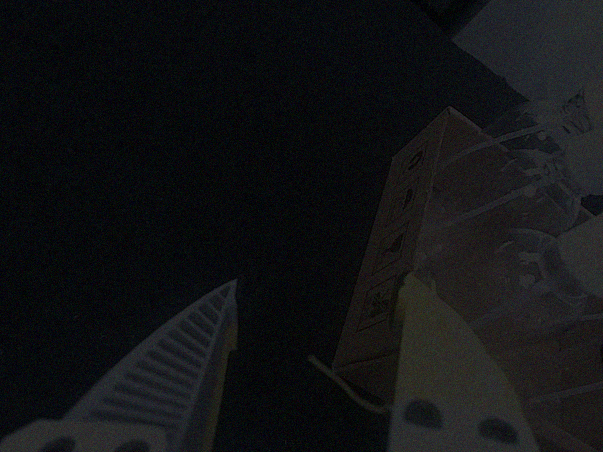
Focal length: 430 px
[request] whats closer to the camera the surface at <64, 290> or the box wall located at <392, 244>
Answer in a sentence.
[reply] It looks like the surface at <64, 290> is nearer.
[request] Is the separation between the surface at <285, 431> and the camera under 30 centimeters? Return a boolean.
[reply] true
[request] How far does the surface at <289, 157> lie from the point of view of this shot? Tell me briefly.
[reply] About 24.2 centimeters.
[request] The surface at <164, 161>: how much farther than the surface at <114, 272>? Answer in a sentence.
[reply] That's about 3.1 centimeters.
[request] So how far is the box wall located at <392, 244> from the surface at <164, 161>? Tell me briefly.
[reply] About 11.7 centimeters, straight-line.
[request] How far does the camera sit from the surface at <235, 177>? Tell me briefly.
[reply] Maybe 22.0 centimeters.
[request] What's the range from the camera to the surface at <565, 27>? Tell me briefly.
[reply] 160.1 centimeters or so.
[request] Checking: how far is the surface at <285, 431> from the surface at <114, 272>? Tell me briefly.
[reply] Close to 9.6 centimeters.
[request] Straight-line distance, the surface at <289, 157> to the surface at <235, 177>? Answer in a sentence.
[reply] My estimate is 3.7 centimeters.
